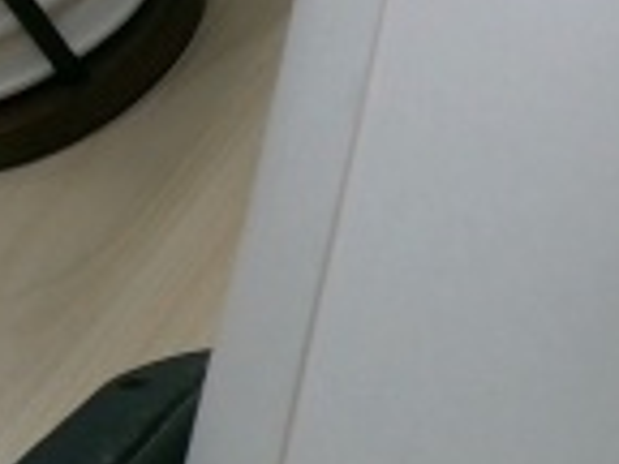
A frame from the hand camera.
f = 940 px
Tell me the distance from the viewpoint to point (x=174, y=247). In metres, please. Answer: 0.235 m.
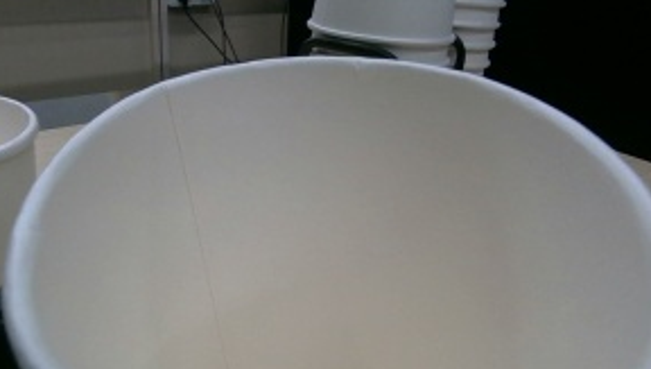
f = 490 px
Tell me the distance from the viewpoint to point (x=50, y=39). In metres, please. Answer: 1.426 m.
